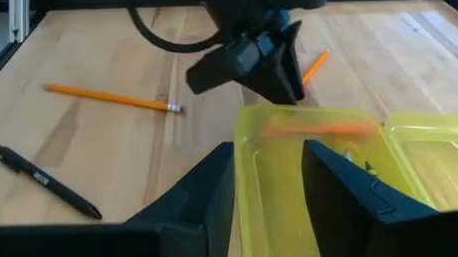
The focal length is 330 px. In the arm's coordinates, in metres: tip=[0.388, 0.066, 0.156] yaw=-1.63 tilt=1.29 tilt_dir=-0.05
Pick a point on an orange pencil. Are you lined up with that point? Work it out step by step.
Orange pencil: at (61, 88)
Going straight down, the gripper lands: below the image
Gap right in the image ≈ -0.228 m
Gap up in the image ≈ 0.248 m
Image right, in the arm's axes = (cos(yaw), sin(yaw)) = (cos(-1.63), sin(-1.63)) = (-0.059, -0.998)
Image up, in the arm's axes = (-sin(yaw), cos(yaw)) = (0.998, -0.059)
Move = gap right * image right + gap up * image up = -0.228 * (-0.059, -0.998) + 0.248 * (0.998, -0.059) = (0.261, 0.213) m
Target = tip + move = (0.388, 0.066) + (0.261, 0.213) = (0.649, 0.279) m
Length of the move = sqrt(0.261^2 + 0.213^2) = 0.337 m
Lined up (within 0.02 m)? 0.337 >= 0.02, so no
